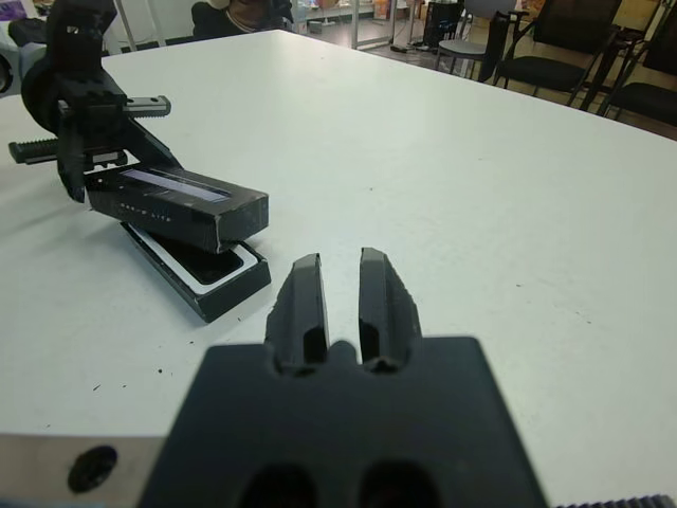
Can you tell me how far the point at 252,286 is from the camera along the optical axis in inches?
7.99

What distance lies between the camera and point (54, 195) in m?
0.285

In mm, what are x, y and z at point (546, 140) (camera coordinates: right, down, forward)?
(238, -159, 378)

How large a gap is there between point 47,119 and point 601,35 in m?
2.253

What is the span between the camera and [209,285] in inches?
7.28

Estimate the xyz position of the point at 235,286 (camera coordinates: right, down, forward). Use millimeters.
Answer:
(-70, 9, 192)

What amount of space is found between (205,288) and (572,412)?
20.8 centimetres

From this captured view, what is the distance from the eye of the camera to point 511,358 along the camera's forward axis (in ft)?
0.587

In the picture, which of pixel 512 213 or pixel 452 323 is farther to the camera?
pixel 512 213

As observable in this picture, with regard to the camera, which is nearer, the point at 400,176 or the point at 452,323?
the point at 452,323

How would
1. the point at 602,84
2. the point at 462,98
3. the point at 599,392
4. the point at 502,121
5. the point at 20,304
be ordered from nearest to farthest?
the point at 599,392
the point at 20,304
the point at 502,121
the point at 462,98
the point at 602,84

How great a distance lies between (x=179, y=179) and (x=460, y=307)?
22.0 centimetres

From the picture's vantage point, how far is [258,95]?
0.470m

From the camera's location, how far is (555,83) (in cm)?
159.1

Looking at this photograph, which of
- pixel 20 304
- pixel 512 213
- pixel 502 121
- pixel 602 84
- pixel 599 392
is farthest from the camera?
pixel 602 84

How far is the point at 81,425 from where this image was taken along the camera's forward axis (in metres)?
0.149

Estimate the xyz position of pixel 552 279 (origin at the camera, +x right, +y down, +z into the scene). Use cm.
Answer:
(14.3, 0.6, 22.1)

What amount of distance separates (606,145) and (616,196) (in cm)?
12.3

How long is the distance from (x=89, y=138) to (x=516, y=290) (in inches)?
13.16

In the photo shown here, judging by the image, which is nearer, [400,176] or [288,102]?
[400,176]

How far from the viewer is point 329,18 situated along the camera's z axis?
3.528m

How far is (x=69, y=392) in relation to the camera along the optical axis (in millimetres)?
160

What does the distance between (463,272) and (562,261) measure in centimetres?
7.8
